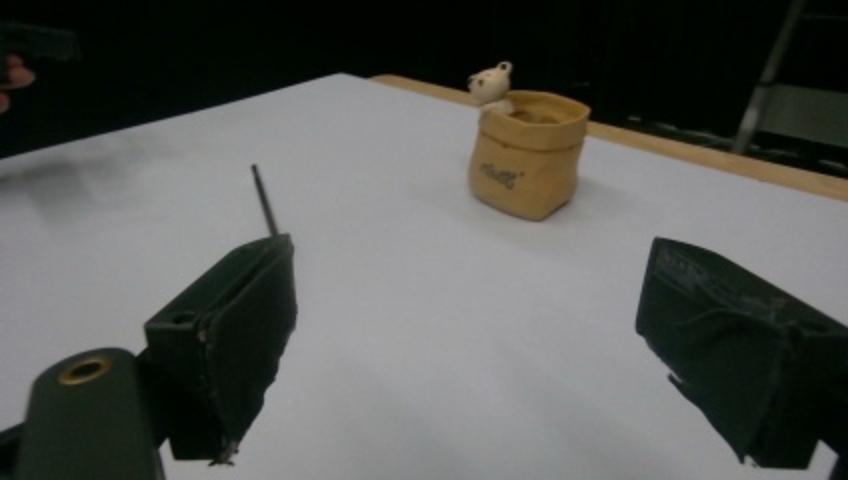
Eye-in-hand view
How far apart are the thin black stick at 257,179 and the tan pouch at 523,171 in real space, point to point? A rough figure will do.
Approximately 24 cm.
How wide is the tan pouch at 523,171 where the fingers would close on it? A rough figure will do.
Approximately 7 cm.
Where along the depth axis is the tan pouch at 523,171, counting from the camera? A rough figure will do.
Approximately 31 cm.
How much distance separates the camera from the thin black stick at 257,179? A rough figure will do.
Approximately 40 cm.
